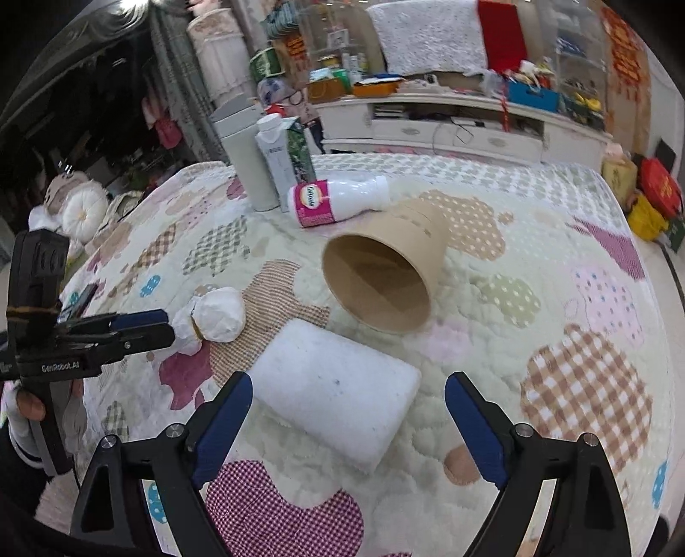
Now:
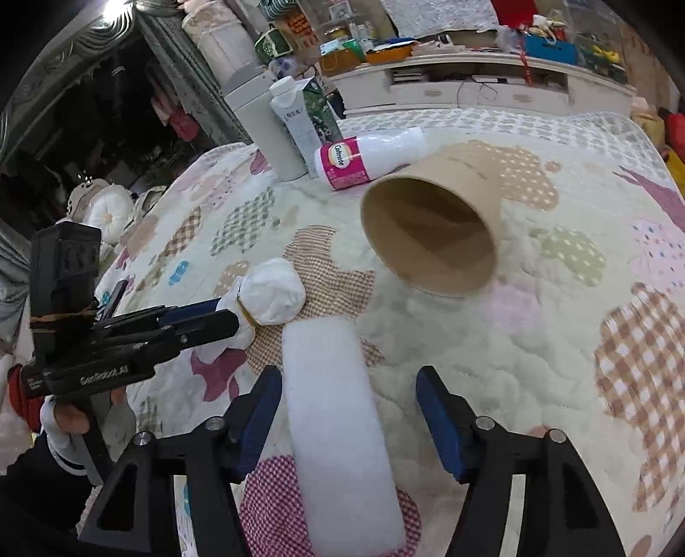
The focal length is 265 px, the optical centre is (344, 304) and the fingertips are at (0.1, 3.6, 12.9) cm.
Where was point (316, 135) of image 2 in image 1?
[292, 173]
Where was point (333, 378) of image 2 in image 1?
[287, 396]
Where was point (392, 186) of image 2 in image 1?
[346, 240]
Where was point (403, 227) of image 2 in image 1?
[357, 271]
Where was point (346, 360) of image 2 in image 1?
[300, 381]
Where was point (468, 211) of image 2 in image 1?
[409, 265]
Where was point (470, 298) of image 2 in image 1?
[409, 335]
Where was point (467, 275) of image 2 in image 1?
[409, 316]
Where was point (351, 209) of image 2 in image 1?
[315, 248]
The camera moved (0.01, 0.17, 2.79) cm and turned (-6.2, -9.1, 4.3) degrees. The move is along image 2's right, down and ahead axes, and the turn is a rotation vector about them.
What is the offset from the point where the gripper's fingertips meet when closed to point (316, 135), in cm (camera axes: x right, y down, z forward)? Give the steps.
Same point in image 1: (292, 173)
Lens distortion: too large to triangulate
Depth by eye ≈ 24.8 cm
Right of the camera ≈ -3.2 cm
Down from the camera ≈ -18.7 cm
From the fingertips = (right, down, depth) − fingertips = (-3.2, -18.7, 24.8) − (0.1, 3.6, 12.9) = (-3.3, -22.3, 11.9) cm
Would the fingertips close on that exact spot? no
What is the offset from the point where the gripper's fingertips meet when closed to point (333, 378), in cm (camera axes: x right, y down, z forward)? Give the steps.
Same point in image 1: (287, 396)
Lens distortion: too large to triangulate
Depth by eye ≈ 11.6 cm
Right of the camera = (x − centre x) × depth / focal length = (333 − 344) × 11.6 / 265 = -0.5 cm
Down from the camera = (y − centre y) × depth / focal length = (378 − 304) × 11.6 / 265 = 3.2 cm
From the fingertips = (right, down, depth) − fingertips = (-0.5, 3.2, 11.6) − (0.1, 3.6, 12.9) = (-0.6, -0.4, -1.3) cm
Would the fingertips close on that exact spot? yes
